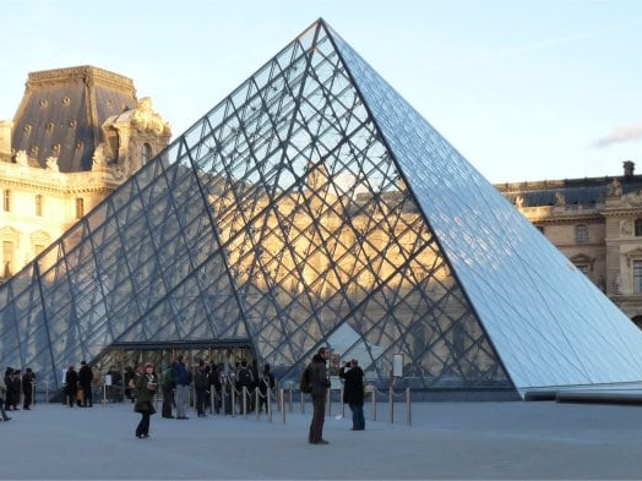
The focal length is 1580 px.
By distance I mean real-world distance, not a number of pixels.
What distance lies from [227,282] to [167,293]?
117 cm

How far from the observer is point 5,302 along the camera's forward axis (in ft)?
101

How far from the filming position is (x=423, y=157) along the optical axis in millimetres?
31644

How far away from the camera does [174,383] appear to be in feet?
76.5

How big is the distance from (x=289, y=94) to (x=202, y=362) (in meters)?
7.89

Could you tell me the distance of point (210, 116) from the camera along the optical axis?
3294 centimetres

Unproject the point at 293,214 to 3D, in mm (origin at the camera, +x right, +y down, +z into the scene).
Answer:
(-512, -479, 29470)

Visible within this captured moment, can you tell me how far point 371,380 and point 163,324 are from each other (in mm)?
4302

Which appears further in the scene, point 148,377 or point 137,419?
point 137,419

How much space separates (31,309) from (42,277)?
707mm

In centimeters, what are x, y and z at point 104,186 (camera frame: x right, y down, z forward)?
(-962, -240, 7085)

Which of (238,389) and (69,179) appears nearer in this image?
(238,389)

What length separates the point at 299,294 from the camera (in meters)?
27.9

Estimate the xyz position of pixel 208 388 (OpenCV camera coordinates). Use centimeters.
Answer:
(-187, 248, 2653)

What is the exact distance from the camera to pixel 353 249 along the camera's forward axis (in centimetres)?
2839

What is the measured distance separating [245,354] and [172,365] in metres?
4.31

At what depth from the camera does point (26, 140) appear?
75096 mm

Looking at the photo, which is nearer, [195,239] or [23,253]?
[195,239]

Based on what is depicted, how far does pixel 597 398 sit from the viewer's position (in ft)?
78.3

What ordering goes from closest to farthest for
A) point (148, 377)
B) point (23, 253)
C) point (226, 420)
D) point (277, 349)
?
1. point (148, 377)
2. point (226, 420)
3. point (277, 349)
4. point (23, 253)

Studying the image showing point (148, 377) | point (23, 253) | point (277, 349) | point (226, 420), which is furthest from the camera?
point (23, 253)

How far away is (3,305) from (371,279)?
301 inches

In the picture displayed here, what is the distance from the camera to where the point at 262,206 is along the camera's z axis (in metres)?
29.9
